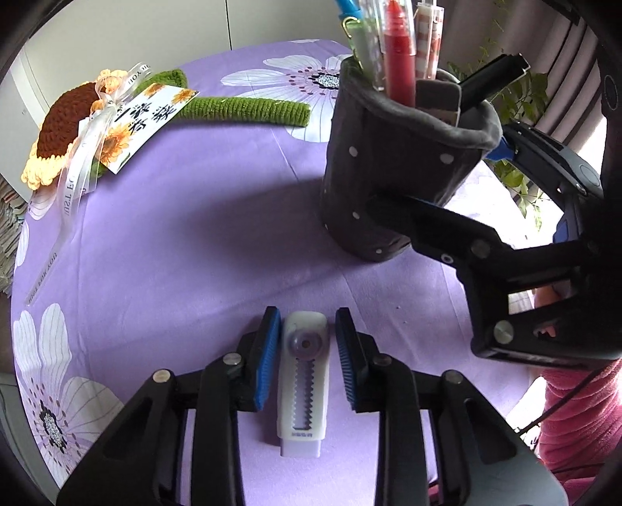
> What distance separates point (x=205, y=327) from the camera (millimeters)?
About 120 millimetres
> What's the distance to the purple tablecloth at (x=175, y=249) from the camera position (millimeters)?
About 137 millimetres
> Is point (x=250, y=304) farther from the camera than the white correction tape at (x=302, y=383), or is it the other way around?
Point (x=250, y=304)
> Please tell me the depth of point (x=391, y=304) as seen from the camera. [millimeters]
About 132 millimetres
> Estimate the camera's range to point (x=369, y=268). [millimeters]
About 140 millimetres
